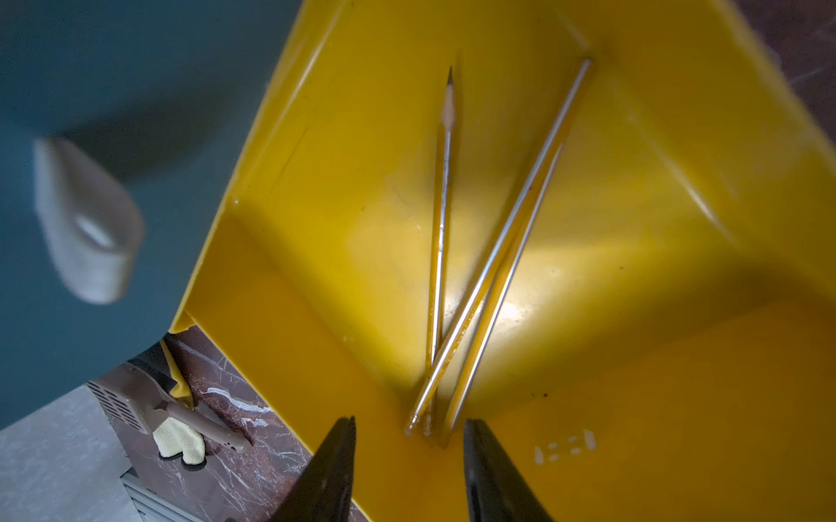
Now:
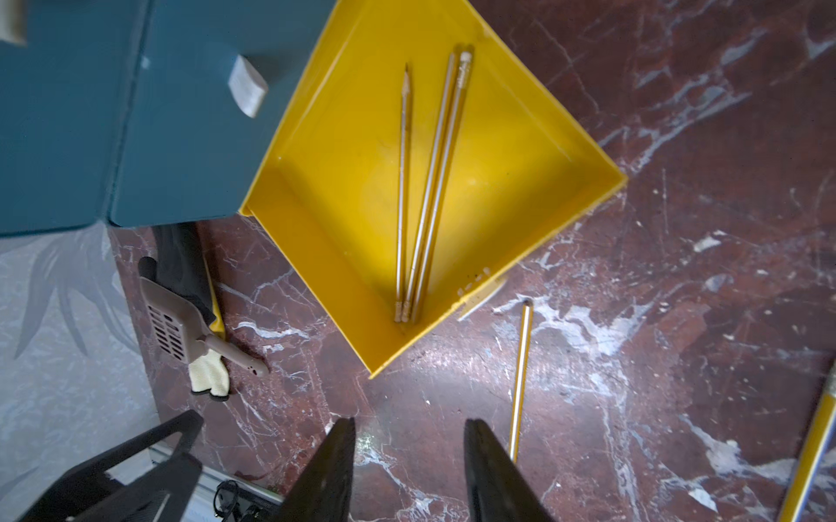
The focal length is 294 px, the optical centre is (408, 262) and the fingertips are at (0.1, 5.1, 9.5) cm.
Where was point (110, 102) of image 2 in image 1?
out of view
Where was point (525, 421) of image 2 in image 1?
out of view
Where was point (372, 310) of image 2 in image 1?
[385, 413]
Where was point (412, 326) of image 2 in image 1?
[441, 451]
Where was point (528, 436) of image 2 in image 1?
out of view
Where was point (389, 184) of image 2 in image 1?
[411, 257]
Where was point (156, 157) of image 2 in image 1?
out of view
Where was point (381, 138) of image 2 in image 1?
[399, 188]
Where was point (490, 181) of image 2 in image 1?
[587, 274]
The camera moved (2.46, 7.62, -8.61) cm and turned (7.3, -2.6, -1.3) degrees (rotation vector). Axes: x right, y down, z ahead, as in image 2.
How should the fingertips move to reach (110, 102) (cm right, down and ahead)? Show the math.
Same point in image 1: out of view, so can't triangulate
Depth ≈ 11.4 cm
Right of the camera ≈ -11.6 cm
Down from the camera ≈ -5.8 cm
From the fingertips = (right, down, depth) − fingertips = (-11.6, -5.8, 11.4) − (0.1, 5.1, 9.5) = (-11.7, -10.9, 1.9) cm
Would closing now pinch that exact spot? no
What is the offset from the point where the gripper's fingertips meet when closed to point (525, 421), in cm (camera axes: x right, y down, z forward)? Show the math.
Same point in image 1: out of view, so can't triangulate
Depth ≈ 23.6 cm
Right of the camera ≈ 9.4 cm
Down from the camera ≈ 11.9 cm
From the fingertips = (right, down, depth) − fingertips = (9.4, 11.9, 23.6) − (0.1, 5.1, 9.5) = (9.3, 6.8, 14.1) cm
Would closing now pinch that exact spot? no
